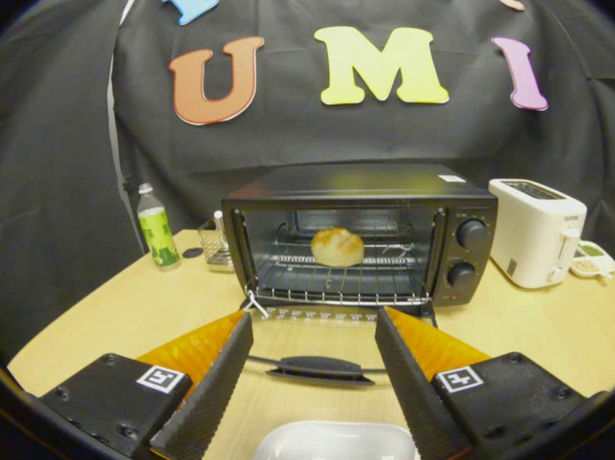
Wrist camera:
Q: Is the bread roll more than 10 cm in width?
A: No
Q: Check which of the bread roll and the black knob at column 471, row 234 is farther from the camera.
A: The bread roll
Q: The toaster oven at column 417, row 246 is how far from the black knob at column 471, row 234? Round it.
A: 11 cm
